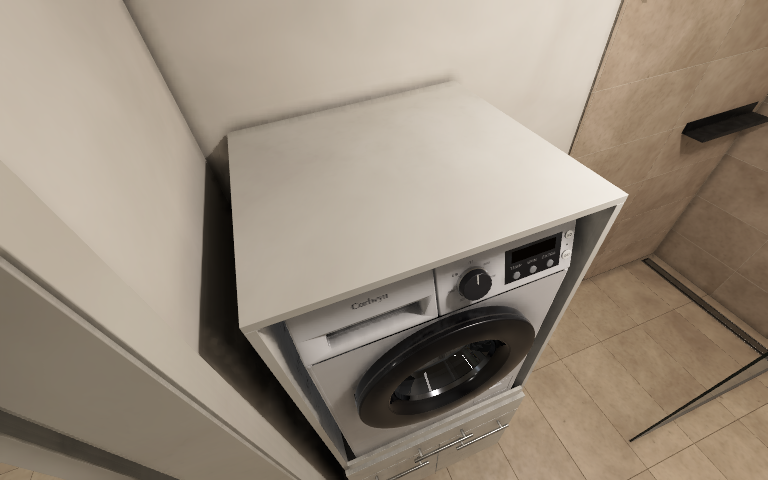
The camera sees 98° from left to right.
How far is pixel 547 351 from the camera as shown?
2076 millimetres

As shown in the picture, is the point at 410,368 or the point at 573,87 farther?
the point at 573,87

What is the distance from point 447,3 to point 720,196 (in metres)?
2.213

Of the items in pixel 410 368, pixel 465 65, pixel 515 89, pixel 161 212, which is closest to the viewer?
pixel 161 212

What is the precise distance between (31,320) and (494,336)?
2.363ft

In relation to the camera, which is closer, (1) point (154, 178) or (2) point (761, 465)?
(1) point (154, 178)

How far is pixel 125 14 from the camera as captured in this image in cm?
67.7

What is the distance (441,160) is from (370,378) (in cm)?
48.9

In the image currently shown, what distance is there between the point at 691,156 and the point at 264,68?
7.296 ft

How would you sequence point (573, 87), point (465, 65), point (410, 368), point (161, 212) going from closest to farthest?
point (161, 212)
point (410, 368)
point (465, 65)
point (573, 87)

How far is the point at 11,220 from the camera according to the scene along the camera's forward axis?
0.257 m

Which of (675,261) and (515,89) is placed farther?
(675,261)

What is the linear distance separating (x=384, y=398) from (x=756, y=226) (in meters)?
2.459

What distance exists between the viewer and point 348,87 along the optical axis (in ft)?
3.146

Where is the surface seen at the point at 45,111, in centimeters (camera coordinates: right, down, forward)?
(-35.3, -13.4, 34.9)

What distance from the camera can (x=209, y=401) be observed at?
0.487 m

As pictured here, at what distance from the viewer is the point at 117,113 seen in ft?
1.662

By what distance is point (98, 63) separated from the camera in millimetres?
497

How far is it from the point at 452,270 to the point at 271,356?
0.350m

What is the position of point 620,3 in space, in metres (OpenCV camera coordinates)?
(0.767, -0.767, 1.085)

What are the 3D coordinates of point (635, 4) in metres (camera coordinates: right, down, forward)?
(0.828, -0.775, 1.102)

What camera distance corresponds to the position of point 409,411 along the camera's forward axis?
884mm

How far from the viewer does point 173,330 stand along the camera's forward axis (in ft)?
1.472
